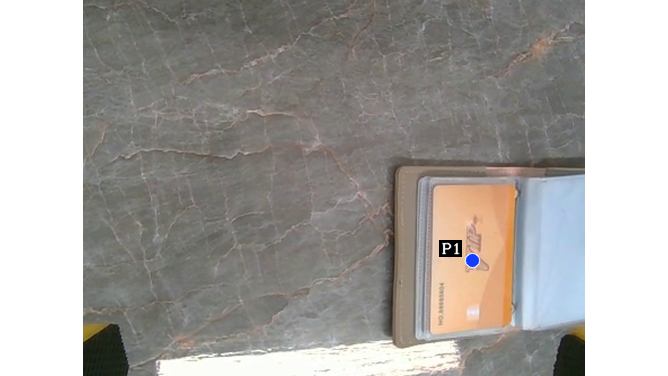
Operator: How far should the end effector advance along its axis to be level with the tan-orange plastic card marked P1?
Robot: 14.4 cm
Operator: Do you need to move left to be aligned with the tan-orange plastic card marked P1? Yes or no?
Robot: no
